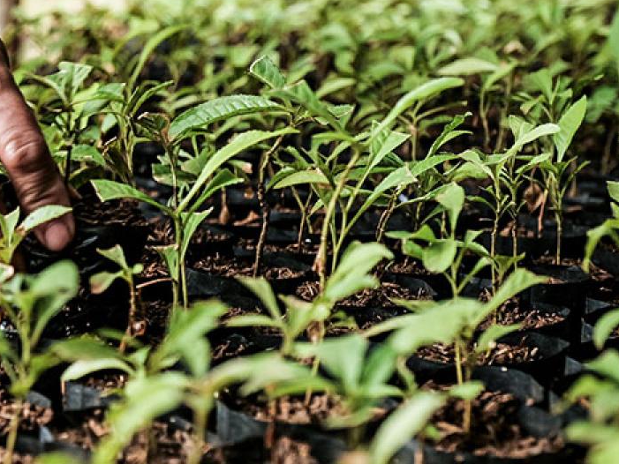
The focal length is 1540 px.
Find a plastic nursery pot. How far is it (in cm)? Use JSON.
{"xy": [533, 366], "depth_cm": 66.9}
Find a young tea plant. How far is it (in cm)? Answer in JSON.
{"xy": [200, 186], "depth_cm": 73.5}
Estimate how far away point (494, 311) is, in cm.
74.1
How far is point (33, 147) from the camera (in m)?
0.681
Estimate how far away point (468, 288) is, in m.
0.774
